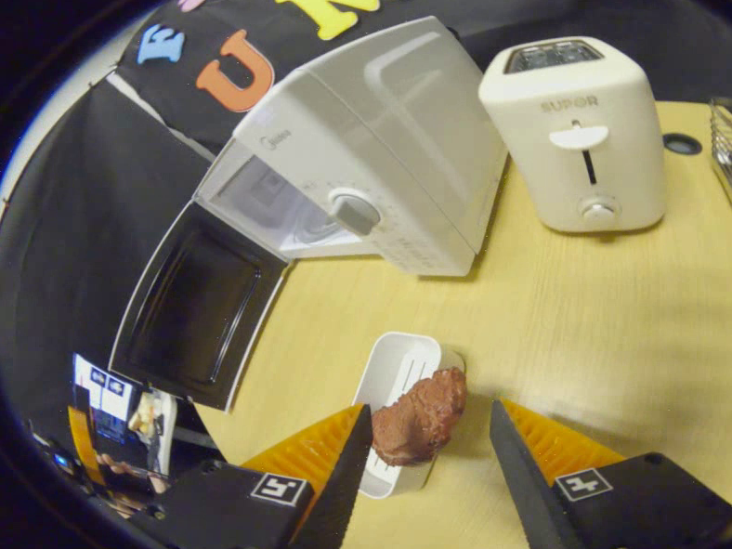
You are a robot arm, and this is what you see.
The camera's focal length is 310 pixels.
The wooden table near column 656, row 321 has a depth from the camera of 14 cm.
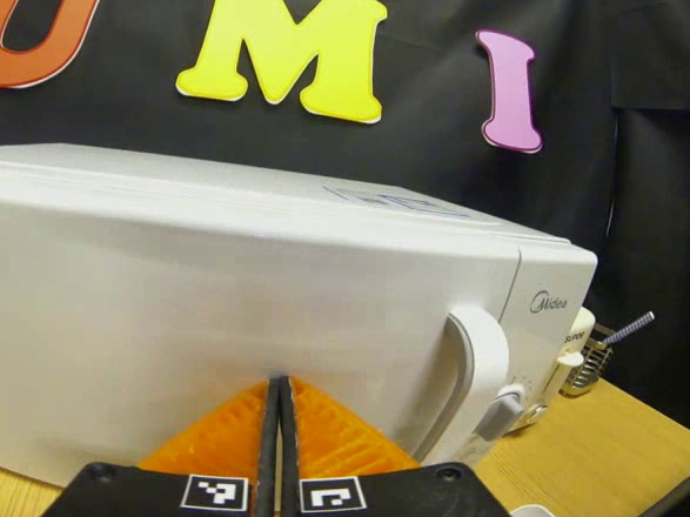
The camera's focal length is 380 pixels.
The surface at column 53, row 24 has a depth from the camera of 34 cm.
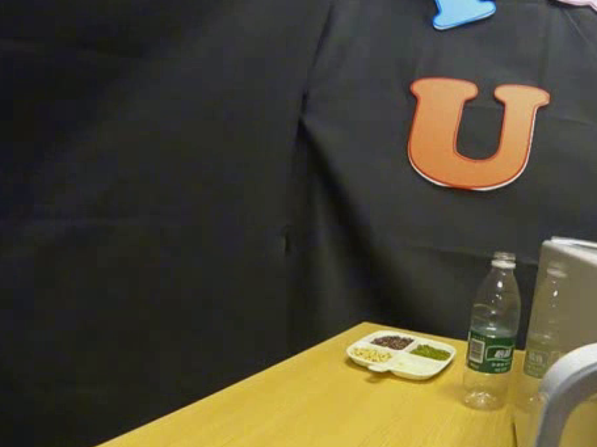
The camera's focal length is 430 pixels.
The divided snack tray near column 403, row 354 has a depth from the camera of 59 cm.
